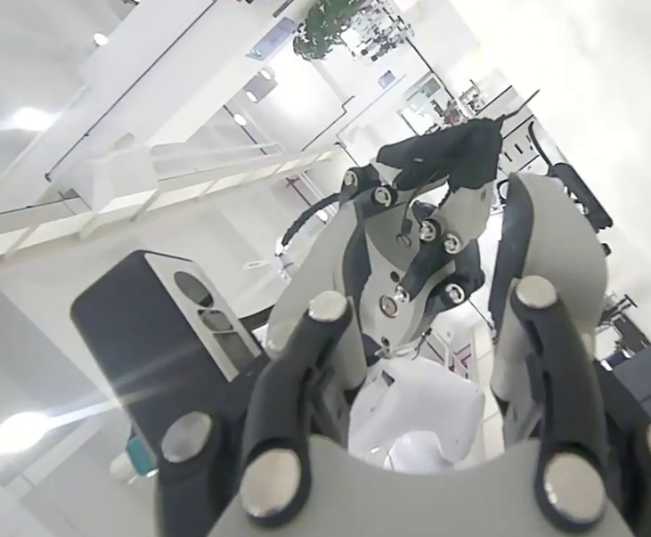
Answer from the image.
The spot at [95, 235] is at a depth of 5.52 meters.
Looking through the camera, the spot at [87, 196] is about 5.36 meters away.
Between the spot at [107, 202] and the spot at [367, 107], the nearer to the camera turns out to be the spot at [107, 202].
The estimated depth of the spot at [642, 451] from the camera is 0.06 meters.
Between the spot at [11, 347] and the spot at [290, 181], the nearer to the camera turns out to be the spot at [11, 347].
